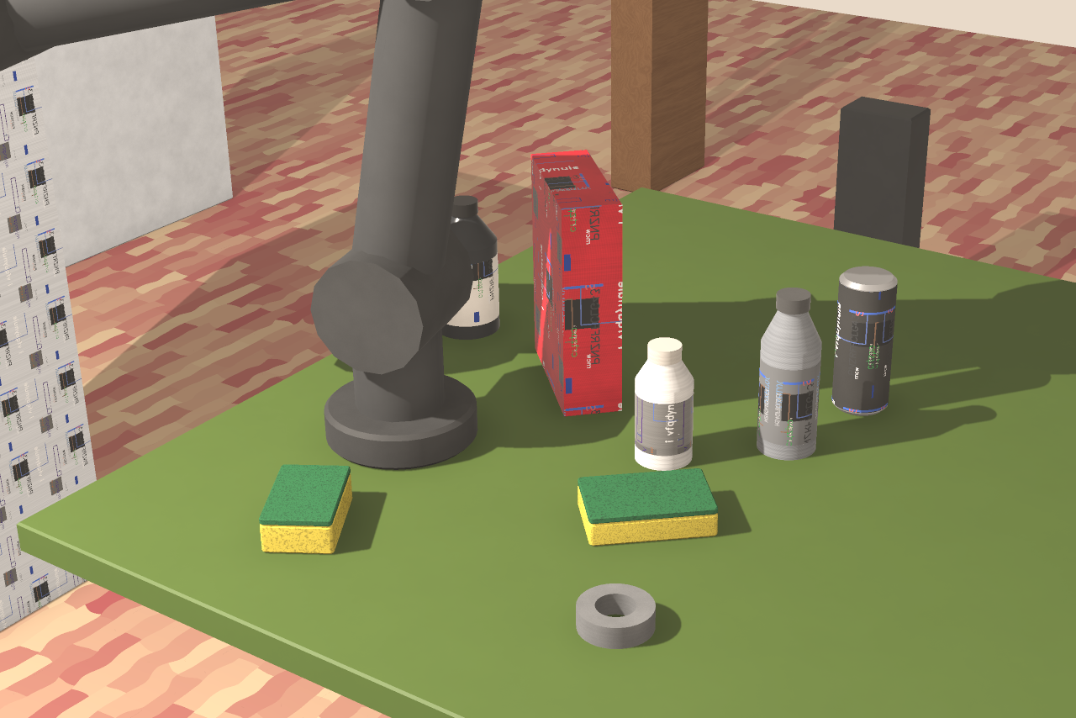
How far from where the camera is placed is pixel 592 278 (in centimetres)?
159.3

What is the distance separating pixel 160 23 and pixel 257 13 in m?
5.07

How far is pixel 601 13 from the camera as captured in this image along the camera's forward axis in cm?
626.9

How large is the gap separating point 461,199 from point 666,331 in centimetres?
25.4

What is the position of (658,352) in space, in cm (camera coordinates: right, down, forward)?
(10.5, -0.5, 151.6)

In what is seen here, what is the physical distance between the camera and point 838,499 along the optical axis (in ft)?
4.93

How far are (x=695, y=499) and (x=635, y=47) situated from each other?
10.179 ft

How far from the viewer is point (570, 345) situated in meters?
1.62

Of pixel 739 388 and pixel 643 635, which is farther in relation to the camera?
pixel 739 388

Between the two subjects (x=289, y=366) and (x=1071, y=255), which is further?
(x=1071, y=255)

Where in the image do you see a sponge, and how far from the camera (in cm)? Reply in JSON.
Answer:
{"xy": [646, 507], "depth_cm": 144.1}

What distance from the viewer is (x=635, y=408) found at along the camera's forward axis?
1.55 metres

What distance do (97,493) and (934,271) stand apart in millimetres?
958

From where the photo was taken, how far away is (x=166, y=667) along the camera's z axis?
2.71m

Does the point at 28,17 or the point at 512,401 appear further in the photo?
the point at 512,401

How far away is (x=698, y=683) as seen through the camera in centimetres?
126.7

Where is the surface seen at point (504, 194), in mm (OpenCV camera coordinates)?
(-88, -434, 4593)

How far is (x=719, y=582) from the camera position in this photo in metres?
1.39
